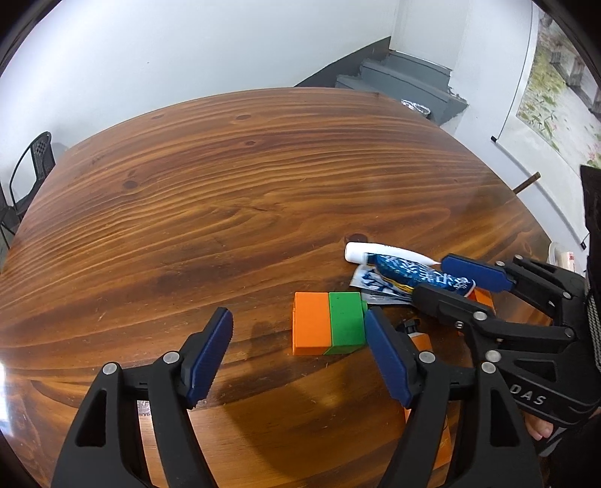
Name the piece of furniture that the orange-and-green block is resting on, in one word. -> Table
distance camera the orange-and-green block @ x=329, y=327
No need to be exact. Tell me briefly. -> The scene depth at the orange-and-green block @ x=329, y=327 is 12 cm.
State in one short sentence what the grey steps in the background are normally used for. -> They are used for walking up or down between different levels.
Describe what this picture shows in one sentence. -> Black grippers with blue pads reach over a shiny brown wooden table holding an orange-and-green block and a blue-and-white packet, with grey steps and a white wall behind.
